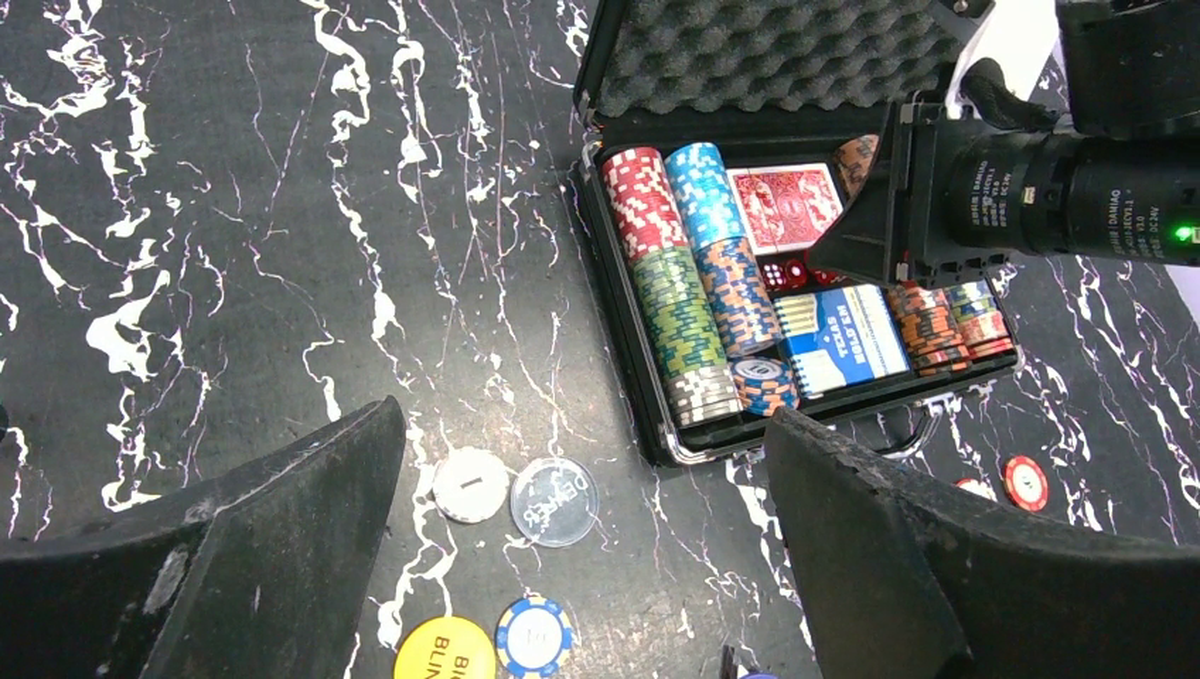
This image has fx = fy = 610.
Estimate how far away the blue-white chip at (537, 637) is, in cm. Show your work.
Physical size: about 4.1 cm
Opposite edges: (494, 637), (572, 637)
Size in pixels = 572 - 494 = 78 px
Distance = focal length * physical size / size in pixels = 610 * 4.1 / 78 = 32.1 cm
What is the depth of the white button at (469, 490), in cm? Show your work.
Physical size: about 3.9 cm
Opposite edges: (461, 523), (480, 449)
Size in pixels = sqrt((480 - 461)^2 + (523 - 449)^2) = 76 px
Distance = focal length * physical size / size in pixels = 610 * 3.9 / 76 = 31.3 cm
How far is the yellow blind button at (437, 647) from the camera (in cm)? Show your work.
Physical size: about 4.6 cm
Opposite edges: (399, 647), (493, 647)
Size in pixels = 493 - 399 = 94 px
Distance = focal length * physical size / size in pixels = 610 * 4.6 / 94 = 29.9 cm
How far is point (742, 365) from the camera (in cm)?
37.9
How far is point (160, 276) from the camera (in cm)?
31.5
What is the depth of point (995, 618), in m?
0.065
